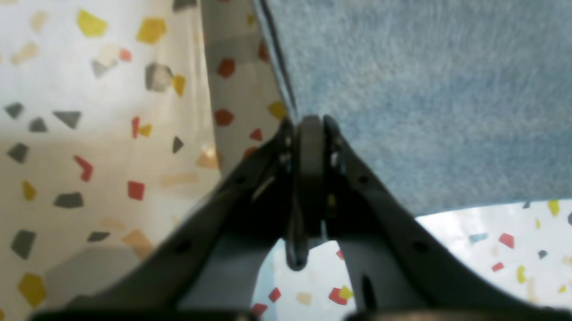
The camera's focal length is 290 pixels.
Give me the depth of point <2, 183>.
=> 0.131 m
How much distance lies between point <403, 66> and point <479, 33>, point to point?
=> 0.054 m
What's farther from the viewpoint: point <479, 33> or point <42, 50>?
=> Point <479, 33>
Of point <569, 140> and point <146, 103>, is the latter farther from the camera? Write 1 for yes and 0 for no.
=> 0
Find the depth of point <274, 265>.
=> 0.153 m
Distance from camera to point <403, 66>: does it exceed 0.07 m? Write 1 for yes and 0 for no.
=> 1
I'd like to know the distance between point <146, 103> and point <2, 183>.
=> 0.067 m
